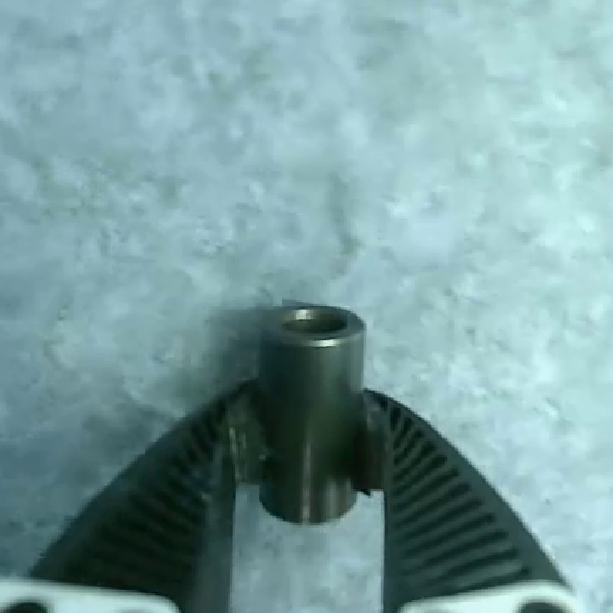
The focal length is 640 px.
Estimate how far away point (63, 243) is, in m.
0.120
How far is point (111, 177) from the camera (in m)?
0.117
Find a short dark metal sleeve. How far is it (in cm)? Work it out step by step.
Location: (313, 346)
Edges: (308, 522), (312, 306)
Apparent size = sqrt((312 - 308)^2 + (522 - 306)^2) = 216 px
Physical size: about 3.8 cm
Depth = focal length * physical size / apparent size = 640 * 3.8 / 216 = 11.3 cm
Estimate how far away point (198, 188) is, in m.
0.120
